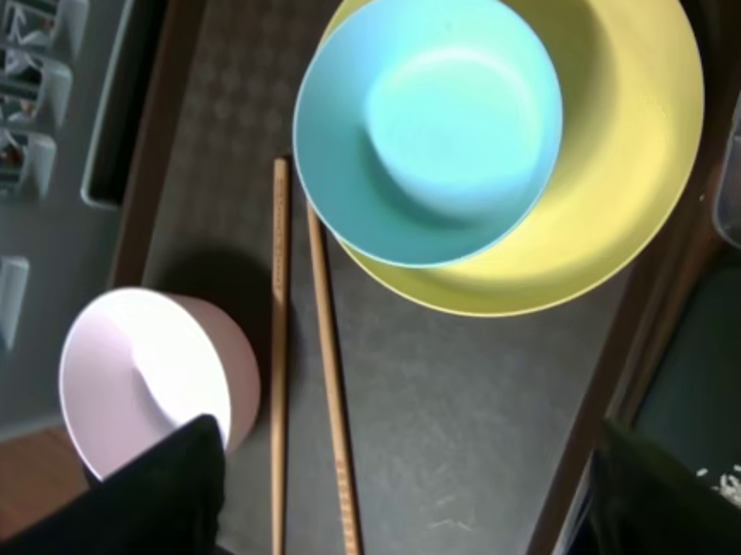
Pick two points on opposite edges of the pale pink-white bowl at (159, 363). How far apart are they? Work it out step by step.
Actual size ≈ 11.3 cm
Edges: (60, 395), (252, 353)
Size in the image = √((252 − 60)² + (395 − 353)²) = 197 px
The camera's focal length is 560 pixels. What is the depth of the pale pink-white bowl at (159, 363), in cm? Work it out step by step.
Distance = focal length × actual size ÷ size in the image = 560 × 11.3 ÷ 197 = 32.1 cm
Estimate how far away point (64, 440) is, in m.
0.392
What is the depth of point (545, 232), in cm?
26.9
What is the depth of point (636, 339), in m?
0.258
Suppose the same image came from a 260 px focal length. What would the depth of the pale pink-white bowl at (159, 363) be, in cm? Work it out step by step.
Distance = focal length × actual size ÷ size in the image = 260 × 11.3 ÷ 197 = 14.9 cm
